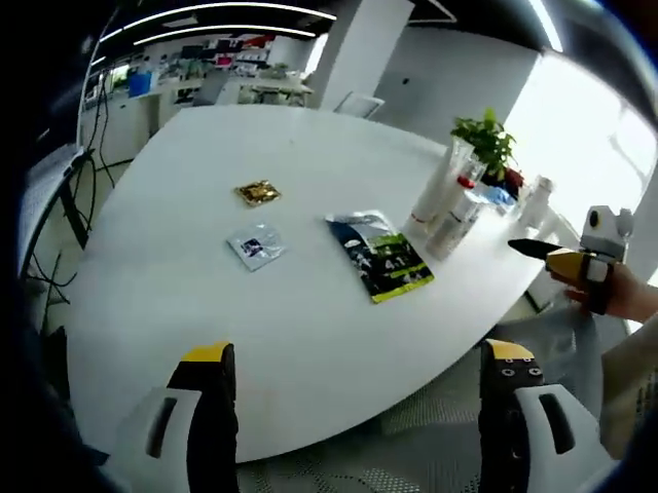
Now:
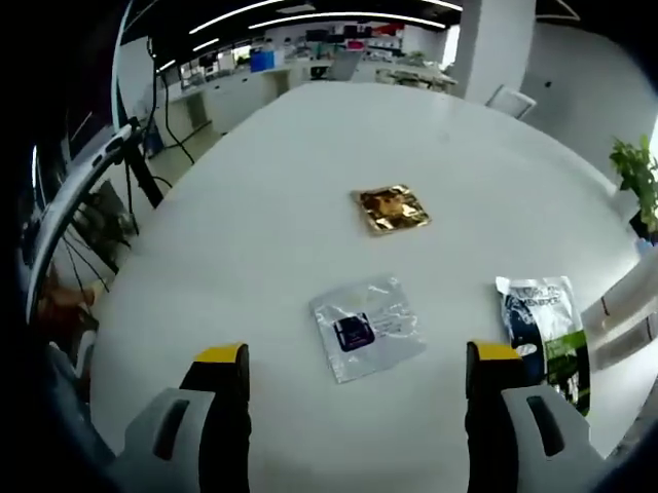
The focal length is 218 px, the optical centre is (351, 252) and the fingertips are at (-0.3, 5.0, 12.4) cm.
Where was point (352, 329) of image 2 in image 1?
[251, 246]
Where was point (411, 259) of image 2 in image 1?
[273, 214]
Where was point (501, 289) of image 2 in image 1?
[328, 219]
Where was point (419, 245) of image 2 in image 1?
[277, 208]
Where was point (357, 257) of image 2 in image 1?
[244, 217]
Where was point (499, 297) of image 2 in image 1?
[328, 223]
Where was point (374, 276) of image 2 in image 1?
[255, 223]
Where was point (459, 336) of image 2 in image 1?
[308, 242]
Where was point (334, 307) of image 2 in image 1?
[238, 239]
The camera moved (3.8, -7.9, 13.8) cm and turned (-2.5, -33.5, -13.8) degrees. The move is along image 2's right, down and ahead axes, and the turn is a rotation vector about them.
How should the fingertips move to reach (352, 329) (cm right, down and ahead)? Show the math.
In image 1: (251, 246)
Lens distortion: small
Without the rotation = (251, 246) rotated by (2.5, 33.5, 13.8) degrees = (389, 230)
Parallax in y = 230 - 329 = -99 px
Pixels from centre = 230 - 252 = -22 px
Depth = (focal length * move down - pixels from centre * move ahead) / parallax = (218 * (-7.9) - (-22) * 13.8) / (-99) = (-1722.2 - (-303.6)) / (-99) = -1418.6 / (-99) = 14.3 cm
Right of the camera ≈ 0.1 cm
Down from the camera ≈ 5.3 cm
Offset = (right, down, depth) - fingertips = (0.1, 5.3, 14.3) - (-0.3, 5.0, 12.4) = (0.4, 0.3, 1.9) cm
Between the fingers? no
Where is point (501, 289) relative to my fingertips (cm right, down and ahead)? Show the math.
In image 1: (328, 219)
Lens distortion: too large to triangulate
Depth ≈ 15.1 cm
Right of the camera ≈ 12.7 cm
Down from the camera ≈ 3.1 cm
Offset = (right, down, depth) - fingertips = (12.7, 3.1, 15.1) - (-0.3, 5.0, 12.4) = (13.0, -1.9, 2.7) cm
Between the fingers? no
